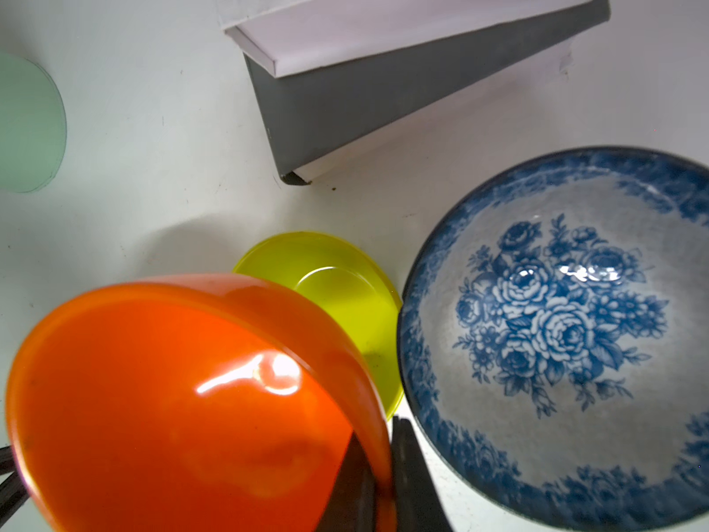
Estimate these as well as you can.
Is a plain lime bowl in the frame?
yes
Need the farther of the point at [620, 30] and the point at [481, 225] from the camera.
the point at [620, 30]
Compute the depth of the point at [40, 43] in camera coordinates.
10.5 inches
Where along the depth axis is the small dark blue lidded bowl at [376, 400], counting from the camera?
no small dark blue lidded bowl in view
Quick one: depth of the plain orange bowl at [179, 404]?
4.8 inches
